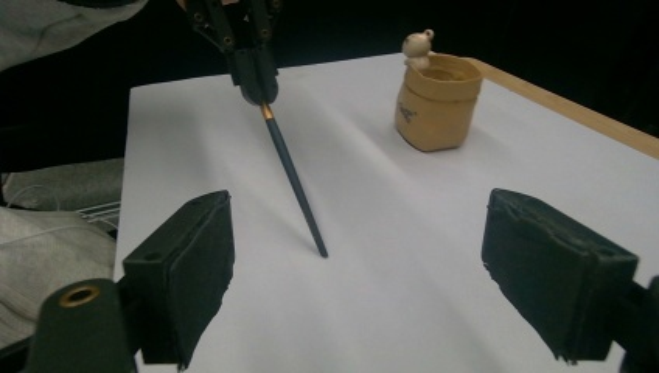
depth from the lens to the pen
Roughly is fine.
25 centimeters.

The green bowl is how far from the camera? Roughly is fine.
Can't see any green bowl.

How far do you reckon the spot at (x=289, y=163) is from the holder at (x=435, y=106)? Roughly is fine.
16 centimeters.

